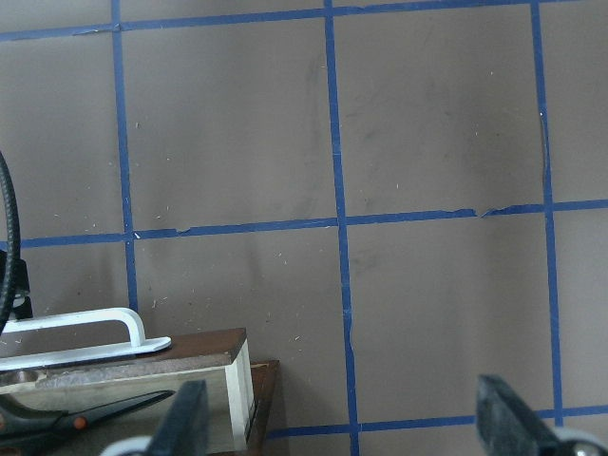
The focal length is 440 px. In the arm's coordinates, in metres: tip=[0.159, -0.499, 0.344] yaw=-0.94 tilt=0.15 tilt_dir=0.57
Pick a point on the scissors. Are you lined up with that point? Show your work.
Scissors: pixel (30, 431)
Where the gripper would land: (317, 294)
Offset right in the image: about -0.222 m
Offset up in the image: about -0.080 m
Image right, in the arm's axes = (cos(yaw), sin(yaw)) = (cos(-0.94), sin(-0.94)) = (0.590, -0.808)
Image up, in the arm's axes = (-sin(yaw), cos(yaw)) = (0.808, 0.590)
Move = offset right * image right + offset up * image up = -0.222 * (0.590, -0.808) + (-0.080) * (0.808, 0.590) = (-0.196, 0.132) m
Goal = tip + move = (0.159, -0.499) + (-0.196, 0.132) = (-0.037, -0.367) m
Length of the move = sqrt((-0.196)^2 + 0.132^2) = 0.236 m
Lined up (within 0.02 m)? 0.236 >= 0.02, so no
